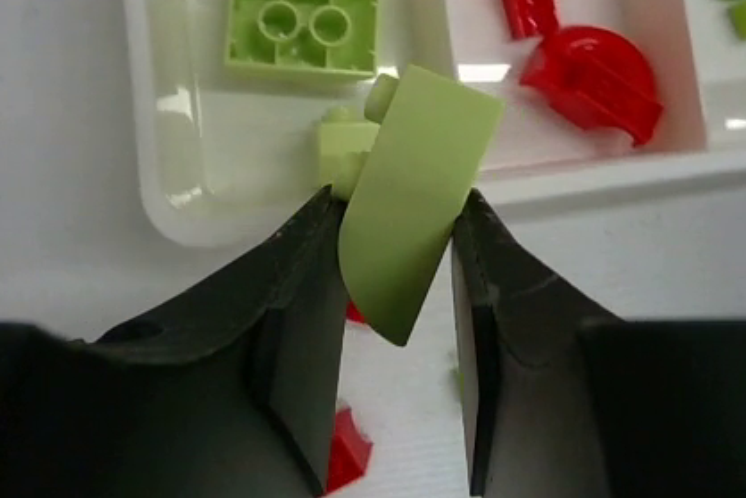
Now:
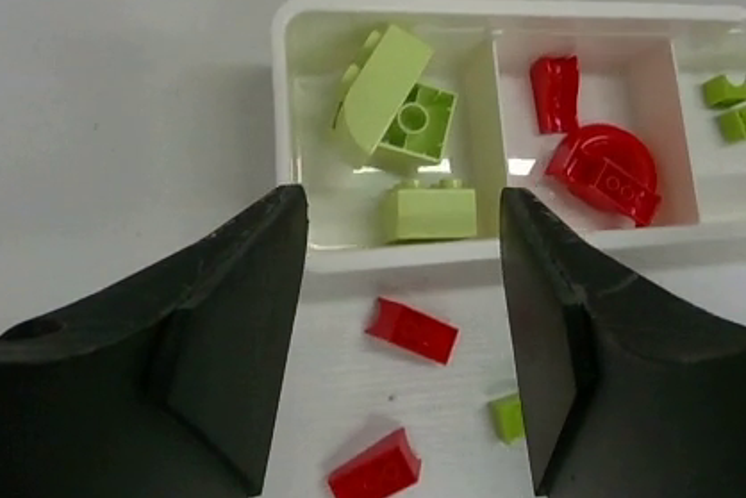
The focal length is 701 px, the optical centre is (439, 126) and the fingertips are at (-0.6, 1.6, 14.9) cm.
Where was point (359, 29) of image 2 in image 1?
out of view
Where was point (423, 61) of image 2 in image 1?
out of view
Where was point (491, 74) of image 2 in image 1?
out of view
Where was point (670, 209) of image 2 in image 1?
[672, 125]
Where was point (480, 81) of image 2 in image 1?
out of view
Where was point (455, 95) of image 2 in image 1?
out of view
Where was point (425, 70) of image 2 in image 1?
out of view
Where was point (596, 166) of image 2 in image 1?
[584, 70]
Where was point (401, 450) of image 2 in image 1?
[342, 436]
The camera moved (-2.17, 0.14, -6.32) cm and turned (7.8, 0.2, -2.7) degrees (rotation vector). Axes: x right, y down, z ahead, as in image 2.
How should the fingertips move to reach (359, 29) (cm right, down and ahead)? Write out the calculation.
Match in image 1: out of view, so can't triangulate
Estimated depth ≈ 26.8 cm
Right of the camera = (x − centre x) × depth / focal length = (359 − 439) × 26.8 / 701 = -3.1 cm
Down from the camera = (y − centre y) × depth / focal length = (29 − 126) × 26.8 / 701 = -3.7 cm
From the fingertips = (right, down, depth) − fingertips = (-3.1, -3.7, 26.8) − (-0.6, 1.6, 14.9) = (-2.5, -5.3, 11.9) cm
Between the fingers? no
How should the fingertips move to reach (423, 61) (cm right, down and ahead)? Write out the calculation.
Match in image 1: out of view, so can't triangulate
Estimated depth ≈ 25.9 cm
Right of the camera = (x − centre x) × depth / focal length = (423 − 439) × 25.9 / 701 = -0.6 cm
Down from the camera = (y − centre y) × depth / focal length = (61 − 126) × 25.9 / 701 = -2.4 cm
From the fingertips = (right, down, depth) − fingertips = (-0.6, -2.4, 25.9) − (-0.6, 1.6, 14.9) = (0.0, -4.0, 11.0) cm
Between the fingers? no
